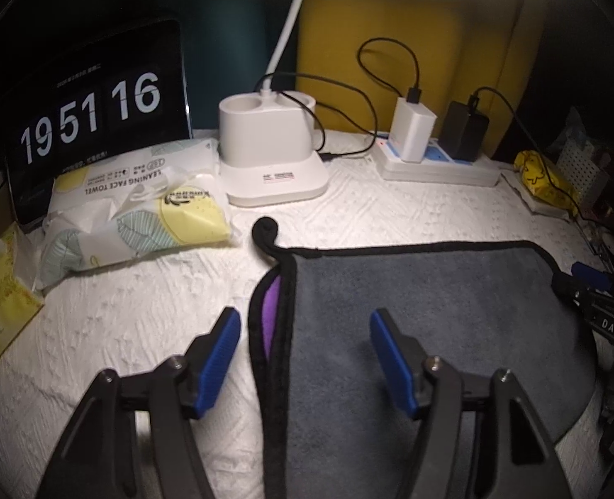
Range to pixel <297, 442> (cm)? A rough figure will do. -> 9 centimeters
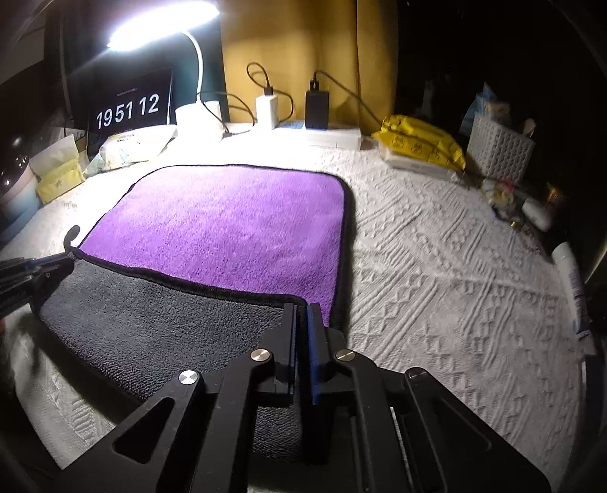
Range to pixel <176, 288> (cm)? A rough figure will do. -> 15 centimeters
